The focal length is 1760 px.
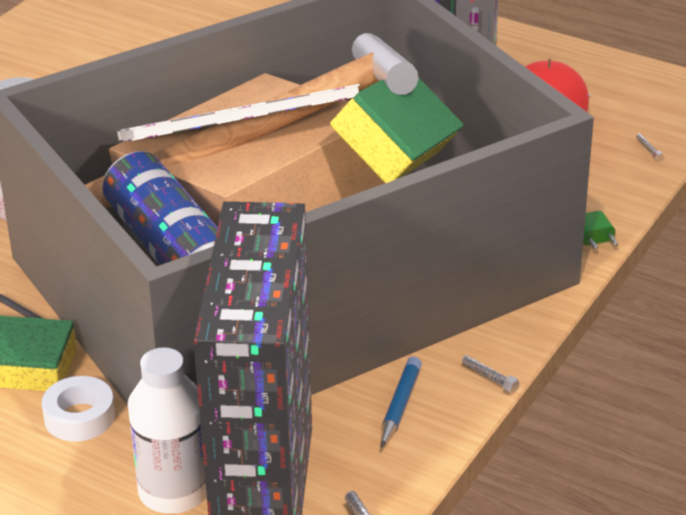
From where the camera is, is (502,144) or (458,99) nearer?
(502,144)

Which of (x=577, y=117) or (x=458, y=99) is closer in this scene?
(x=577, y=117)

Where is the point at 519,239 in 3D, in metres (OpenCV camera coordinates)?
(0.145, -0.014, 1.447)

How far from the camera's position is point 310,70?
1.617 m

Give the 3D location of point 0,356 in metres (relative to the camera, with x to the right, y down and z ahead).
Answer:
(-0.274, 0.079, 1.405)

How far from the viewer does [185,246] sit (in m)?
1.329

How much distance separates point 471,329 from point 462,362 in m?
0.050

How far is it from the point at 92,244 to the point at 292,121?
0.217 m

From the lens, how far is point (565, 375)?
264.3 cm

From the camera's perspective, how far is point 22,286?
1.528m

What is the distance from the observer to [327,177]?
1447 mm

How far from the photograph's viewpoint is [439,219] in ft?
4.536

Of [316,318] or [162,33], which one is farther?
[162,33]

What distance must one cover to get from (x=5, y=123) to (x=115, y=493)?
0.326 metres

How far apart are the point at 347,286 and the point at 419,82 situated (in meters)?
0.203

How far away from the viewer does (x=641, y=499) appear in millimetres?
2433

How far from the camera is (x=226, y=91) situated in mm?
1577
